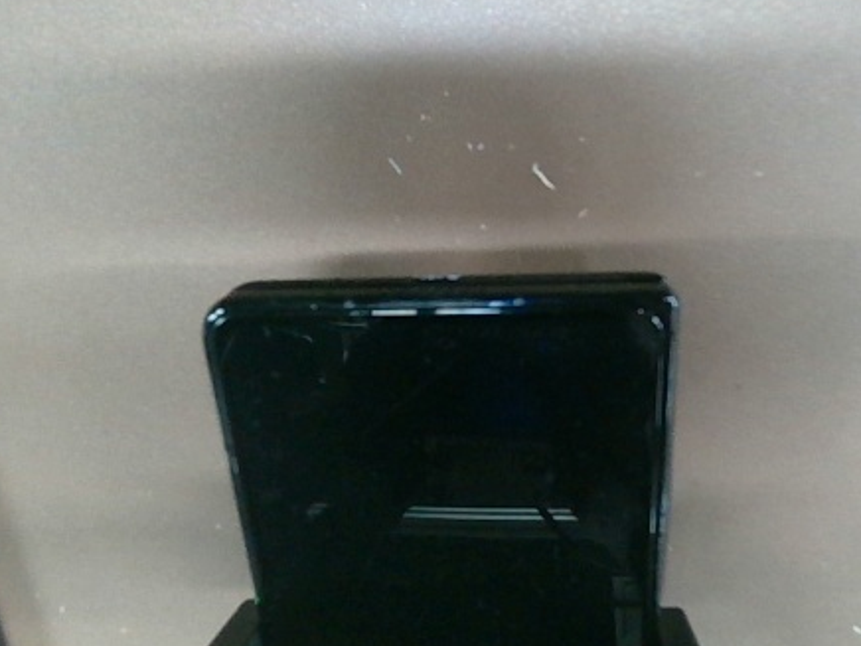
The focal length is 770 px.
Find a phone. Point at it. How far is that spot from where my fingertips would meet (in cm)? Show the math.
Where the fingertips would meet: at (470, 635), depth: about 16.4 cm
Phone: at (447, 443), depth: about 11.8 cm
Forward = object depth - fingertip depth = 11.8 - 16.4 = -4.6 cm
Right of the fingertips: about -0.1 cm
Down from the fingertips: about -4.6 cm
Straight-line distance = sqrt(forward^2 + right^2 + down^2) = sqrt((-4.6)^2 + (-0.1)^2 + (-4.6)^2) = 6.5 cm
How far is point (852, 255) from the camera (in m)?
0.152
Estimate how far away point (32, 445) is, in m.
0.174
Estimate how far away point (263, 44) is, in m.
0.140
